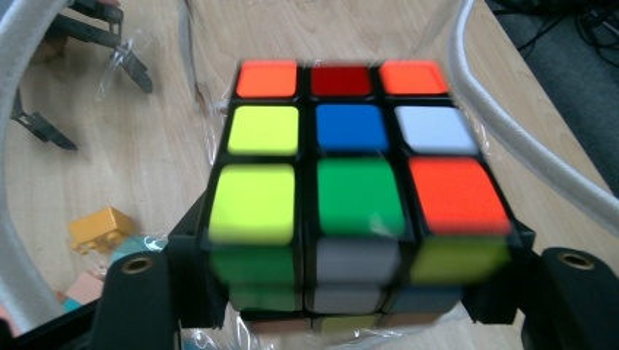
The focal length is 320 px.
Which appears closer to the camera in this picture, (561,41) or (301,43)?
(301,43)

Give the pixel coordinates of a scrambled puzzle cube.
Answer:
[343, 190]

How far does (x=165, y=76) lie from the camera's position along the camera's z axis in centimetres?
32.0

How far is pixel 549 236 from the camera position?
12.27 inches

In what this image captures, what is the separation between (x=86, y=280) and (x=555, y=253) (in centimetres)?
26.3

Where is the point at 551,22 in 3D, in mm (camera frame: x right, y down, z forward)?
(1078, -684, 1400)

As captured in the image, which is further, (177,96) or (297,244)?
(177,96)

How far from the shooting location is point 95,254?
0.835 feet

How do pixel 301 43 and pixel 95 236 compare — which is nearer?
pixel 95 236

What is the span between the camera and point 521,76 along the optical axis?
14.94 inches

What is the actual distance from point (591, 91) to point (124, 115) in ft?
5.554

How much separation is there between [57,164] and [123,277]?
283mm

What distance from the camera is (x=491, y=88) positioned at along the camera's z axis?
0.367 m

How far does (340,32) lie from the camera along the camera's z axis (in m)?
0.368

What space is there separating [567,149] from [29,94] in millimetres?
555

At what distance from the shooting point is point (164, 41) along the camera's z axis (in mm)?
334

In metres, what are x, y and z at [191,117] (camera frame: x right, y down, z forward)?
(-0.113, -0.057, 0.308)

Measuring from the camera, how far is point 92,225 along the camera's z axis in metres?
0.232
